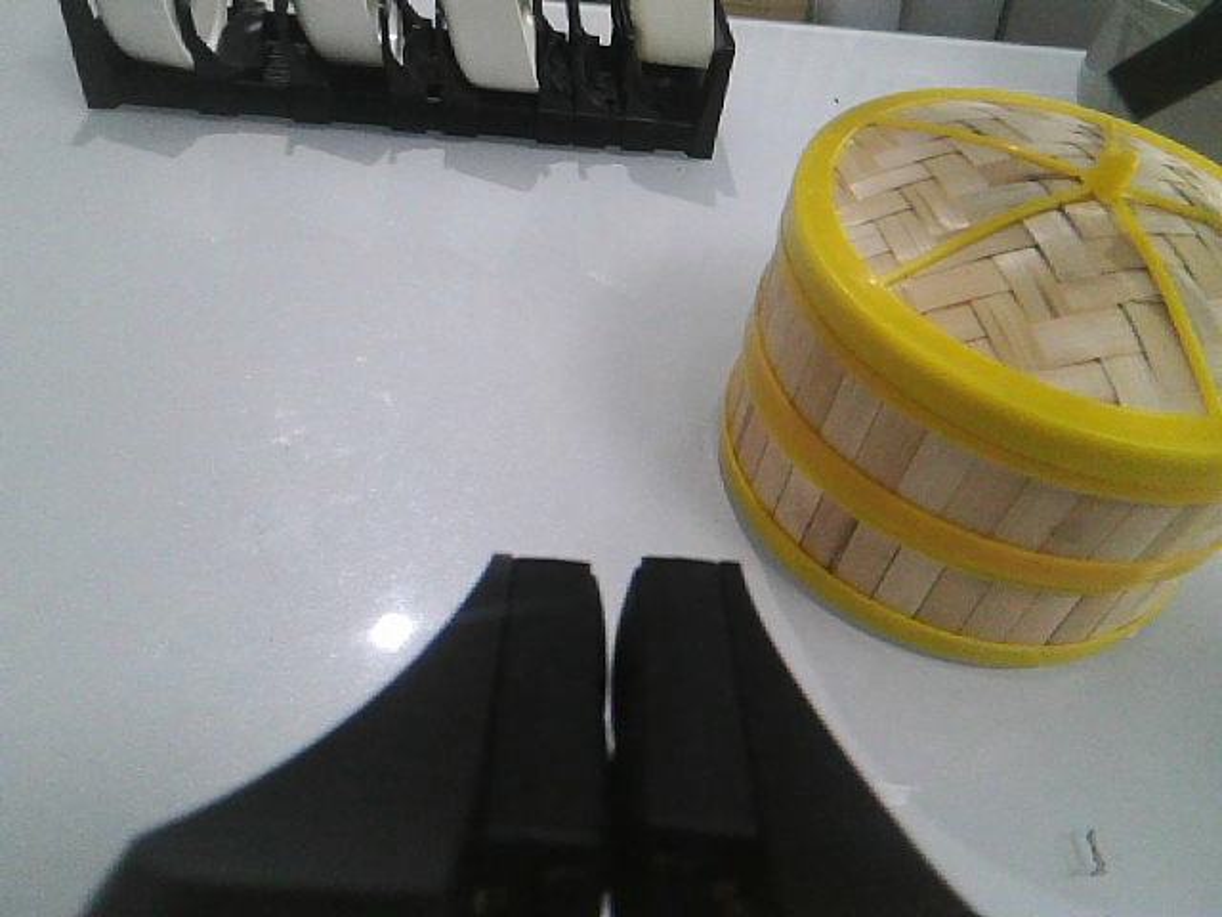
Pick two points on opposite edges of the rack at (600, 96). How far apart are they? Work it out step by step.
True size: about 40.3 cm
Edges: (81, 79), (728, 79)
Size in pixels = 728 - 81 = 647 px
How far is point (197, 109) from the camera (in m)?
0.598
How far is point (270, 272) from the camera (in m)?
0.506
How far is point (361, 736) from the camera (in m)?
0.077
